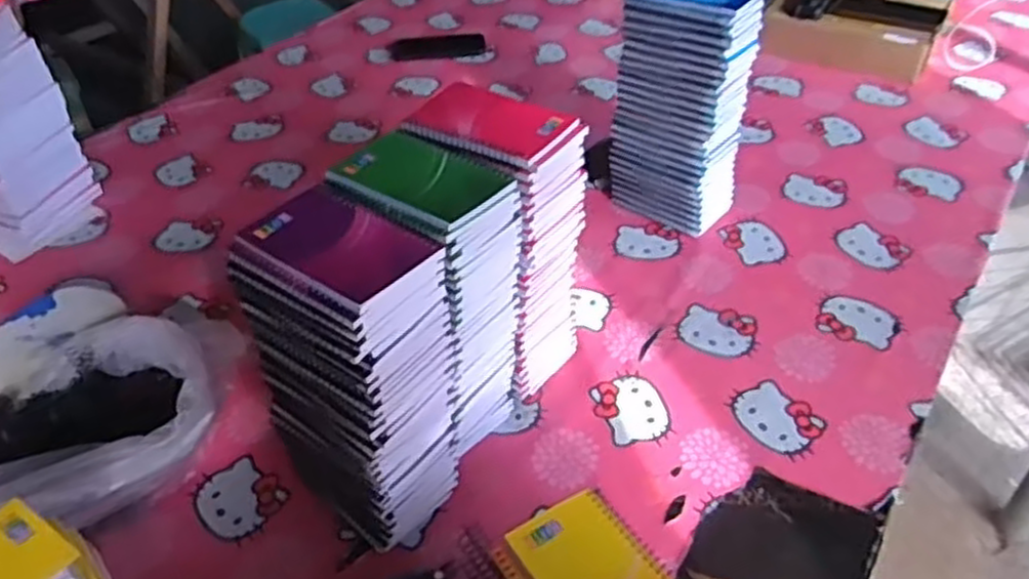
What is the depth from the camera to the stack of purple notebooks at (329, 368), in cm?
62.7
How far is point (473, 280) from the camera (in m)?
0.634
